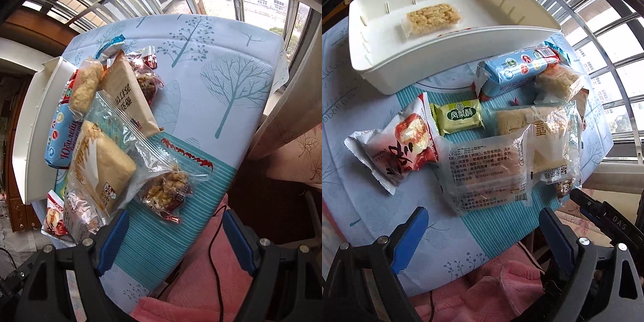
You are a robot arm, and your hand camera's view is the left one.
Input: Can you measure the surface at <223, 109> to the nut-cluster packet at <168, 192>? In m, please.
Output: My estimate is 0.107 metres.
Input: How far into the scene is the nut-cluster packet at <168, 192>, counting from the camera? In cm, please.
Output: It's roughly 14.3 centimetres from the lens.
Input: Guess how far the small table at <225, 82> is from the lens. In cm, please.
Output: Looks like 14.9 centimetres.
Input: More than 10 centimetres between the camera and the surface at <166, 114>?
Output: Yes
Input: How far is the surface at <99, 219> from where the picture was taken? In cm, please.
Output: Depth: 17.0 centimetres.
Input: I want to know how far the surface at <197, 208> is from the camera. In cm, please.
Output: Its depth is about 15.8 centimetres.
